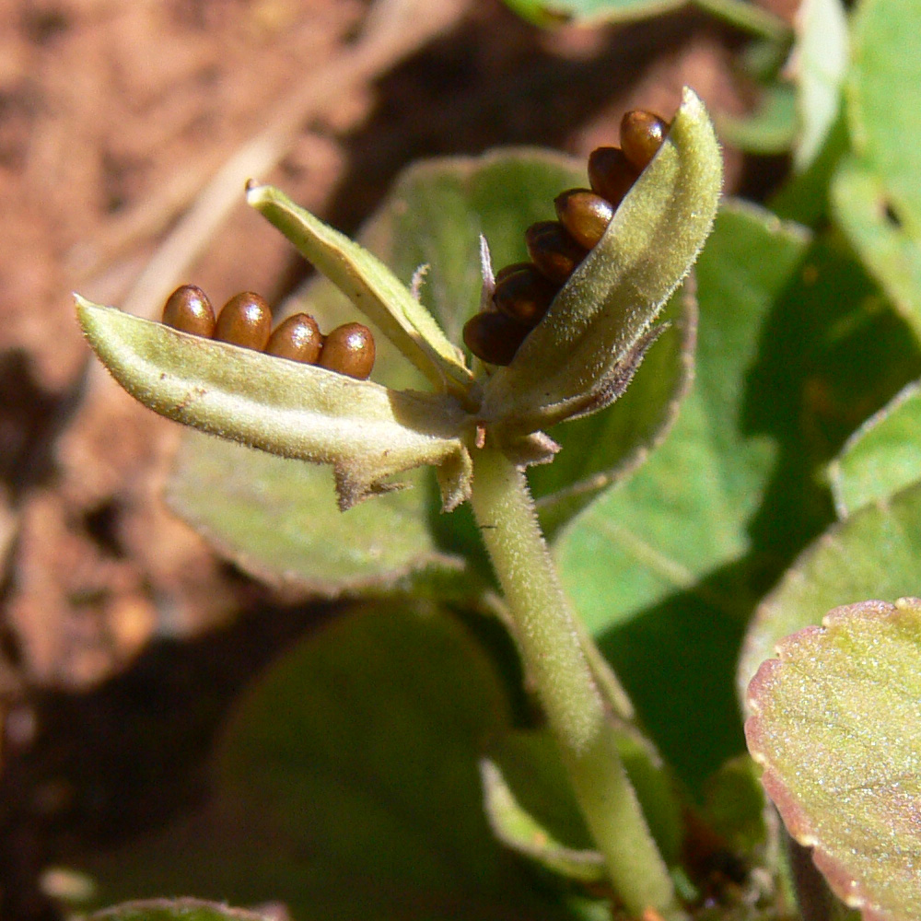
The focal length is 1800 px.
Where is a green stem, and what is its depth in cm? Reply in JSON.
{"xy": [568, 684], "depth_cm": 5.5}
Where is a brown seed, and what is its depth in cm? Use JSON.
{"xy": [494, 337], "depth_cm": 5.0}
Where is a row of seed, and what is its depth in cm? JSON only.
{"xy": [563, 242], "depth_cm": 4.9}
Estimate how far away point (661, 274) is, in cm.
4.8
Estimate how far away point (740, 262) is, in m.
0.08
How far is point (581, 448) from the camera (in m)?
0.07
